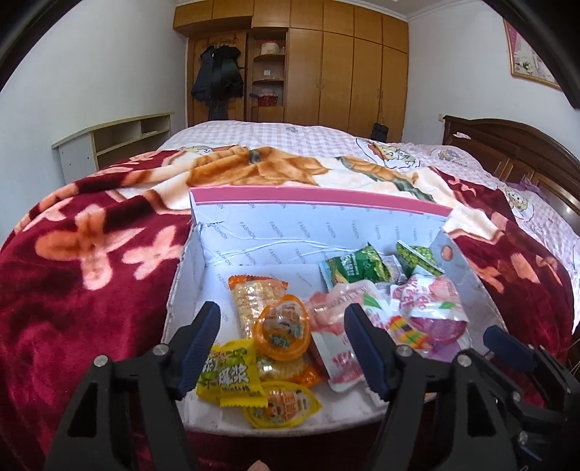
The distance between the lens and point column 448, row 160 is 0.95 meters.
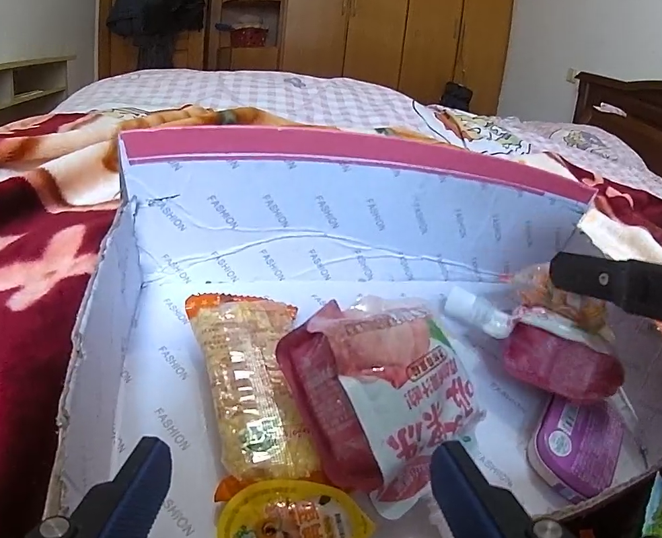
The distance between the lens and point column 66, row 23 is 1.98 meters.
